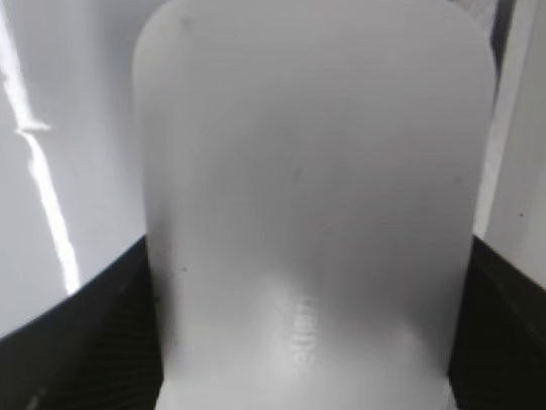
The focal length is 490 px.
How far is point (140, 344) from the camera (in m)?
0.092
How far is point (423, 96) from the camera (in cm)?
9.0
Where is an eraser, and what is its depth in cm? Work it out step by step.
Position in the image: (307, 159)
Edge pixels: (145, 196), (475, 196)
Size in the image = 475 - 145 = 330 px
Real size ~ 6.3 cm
Depth = focal length * real size / size in the image = 490 * 6.3 / 330 = 9.4 cm
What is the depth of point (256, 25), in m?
0.085
